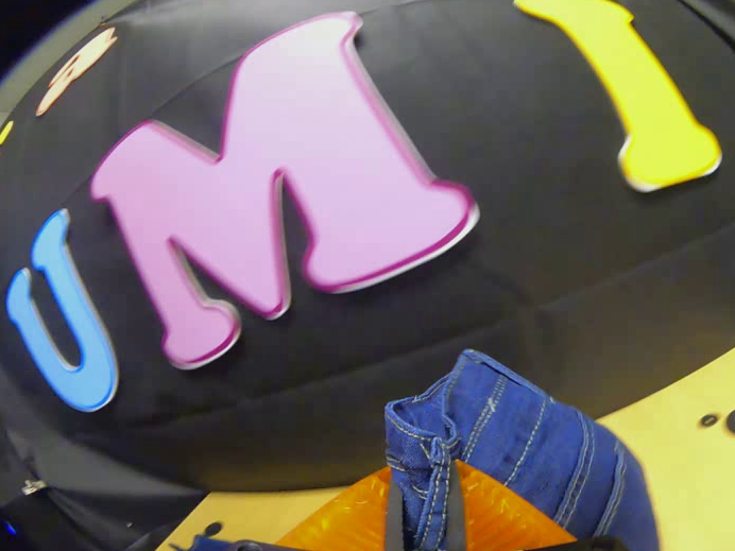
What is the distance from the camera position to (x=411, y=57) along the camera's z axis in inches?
9.18

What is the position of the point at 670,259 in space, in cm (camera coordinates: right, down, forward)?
(29.2, -2.9, 23.4)

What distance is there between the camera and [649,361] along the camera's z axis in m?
0.269

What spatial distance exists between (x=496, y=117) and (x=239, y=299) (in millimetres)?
297

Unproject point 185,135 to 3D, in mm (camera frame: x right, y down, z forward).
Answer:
(-188, -163, 279)

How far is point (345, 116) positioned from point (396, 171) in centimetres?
7.2

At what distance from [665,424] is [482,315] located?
26.1 centimetres

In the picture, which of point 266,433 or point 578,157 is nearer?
point 578,157

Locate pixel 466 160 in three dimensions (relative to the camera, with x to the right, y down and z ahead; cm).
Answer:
(7.7, -10.8, 25.3)

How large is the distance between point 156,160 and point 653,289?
1.741 ft

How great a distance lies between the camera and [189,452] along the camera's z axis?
0.417 m

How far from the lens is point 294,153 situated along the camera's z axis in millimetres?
273

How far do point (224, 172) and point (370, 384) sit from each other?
10.80 inches

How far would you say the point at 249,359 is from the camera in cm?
33.4

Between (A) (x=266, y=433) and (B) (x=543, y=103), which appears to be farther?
(A) (x=266, y=433)

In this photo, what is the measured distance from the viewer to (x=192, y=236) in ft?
1.001

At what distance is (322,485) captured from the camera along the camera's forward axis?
408 mm

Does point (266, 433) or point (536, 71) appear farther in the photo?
point (266, 433)

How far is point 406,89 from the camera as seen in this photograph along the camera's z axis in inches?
9.62

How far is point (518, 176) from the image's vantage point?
249 millimetres

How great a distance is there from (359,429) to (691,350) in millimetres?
417
